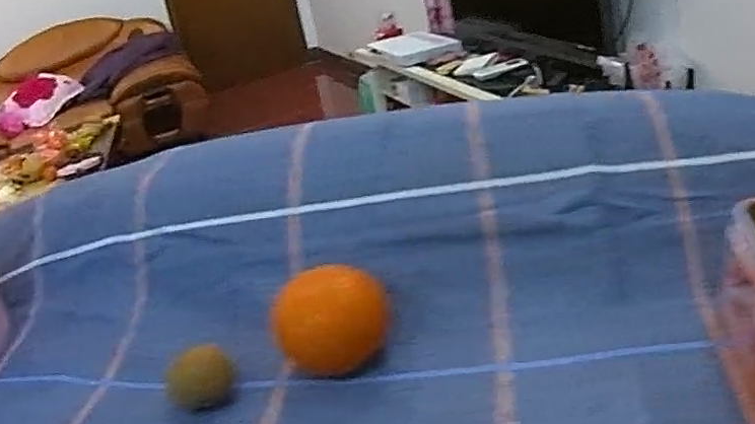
the orange near (332, 315) grip opening (mm): 46
the orange near (332, 315) distance from viewpoint (mm): 238
